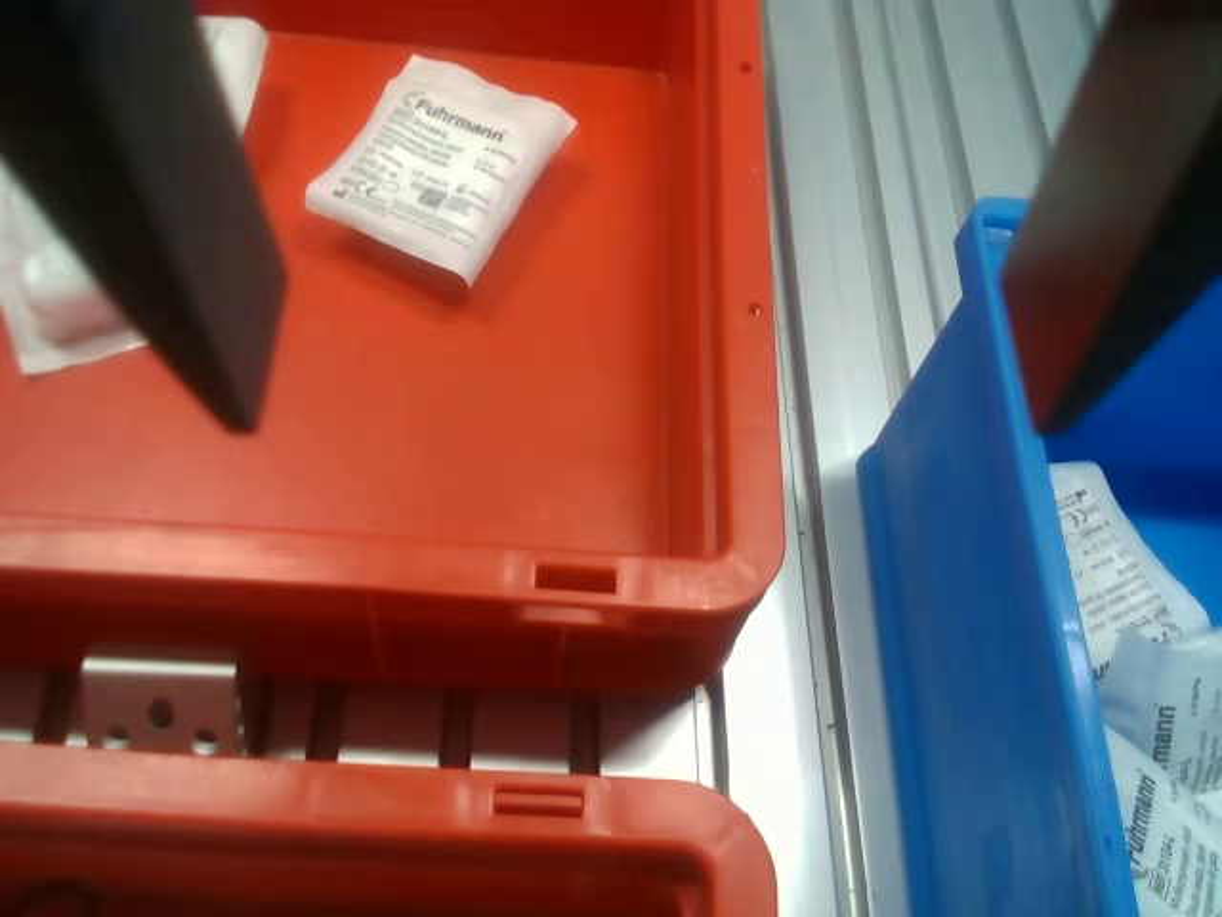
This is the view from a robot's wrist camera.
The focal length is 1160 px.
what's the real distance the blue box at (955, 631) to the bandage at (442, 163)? Approx. 9.7 inches.
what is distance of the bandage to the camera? Approx. 17.0 inches.
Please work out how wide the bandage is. Approx. 2.6 inches.
